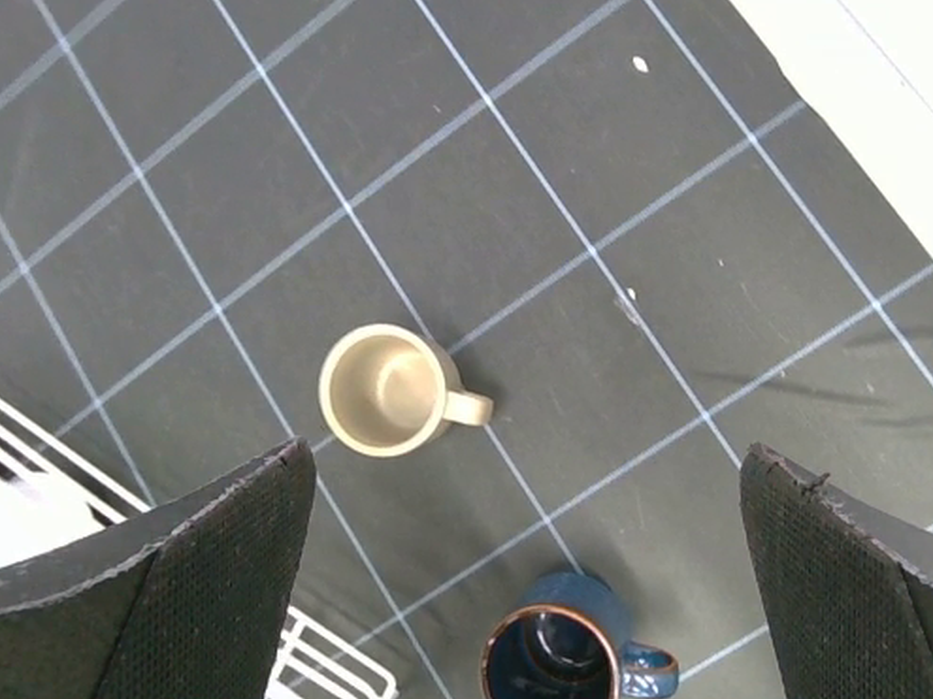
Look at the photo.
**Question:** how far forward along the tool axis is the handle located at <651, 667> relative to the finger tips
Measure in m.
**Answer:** 0.025 metres

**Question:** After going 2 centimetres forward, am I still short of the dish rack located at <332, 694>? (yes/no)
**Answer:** Yes

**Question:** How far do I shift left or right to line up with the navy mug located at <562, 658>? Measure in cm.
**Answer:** Right 1.5 centimetres

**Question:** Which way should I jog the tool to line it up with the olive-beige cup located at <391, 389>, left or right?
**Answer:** Left

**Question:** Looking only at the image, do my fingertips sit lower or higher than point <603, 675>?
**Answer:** Higher

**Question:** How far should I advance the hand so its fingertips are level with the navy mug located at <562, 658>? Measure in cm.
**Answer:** 4.9 centimetres

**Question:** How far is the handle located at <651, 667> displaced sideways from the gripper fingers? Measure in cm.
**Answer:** Right 5.3 centimetres

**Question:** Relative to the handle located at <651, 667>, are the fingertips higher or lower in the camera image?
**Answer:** Higher

